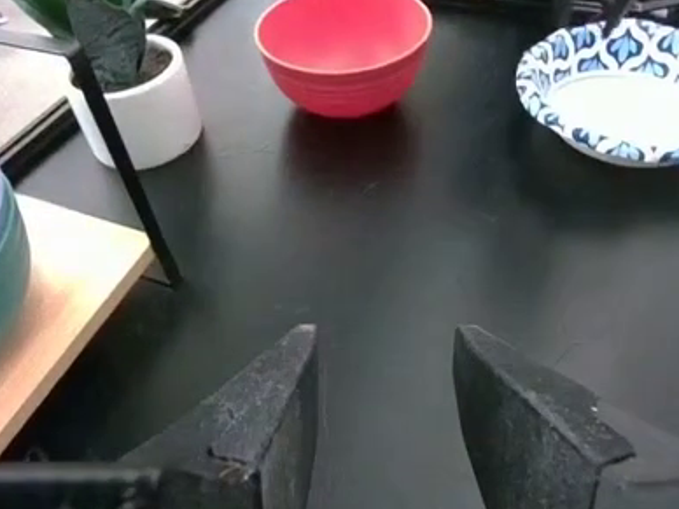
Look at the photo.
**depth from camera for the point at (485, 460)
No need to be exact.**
9 centimeters from the camera.

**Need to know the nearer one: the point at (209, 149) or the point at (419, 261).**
The point at (419, 261).

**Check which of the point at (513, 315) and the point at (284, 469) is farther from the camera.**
That's the point at (513, 315).

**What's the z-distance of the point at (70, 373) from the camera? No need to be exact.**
Depth: 35 centimeters.

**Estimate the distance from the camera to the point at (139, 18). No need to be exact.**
The camera is 40 centimeters from the point at (139, 18).

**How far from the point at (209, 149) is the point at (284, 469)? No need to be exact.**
Just about 45 centimeters.

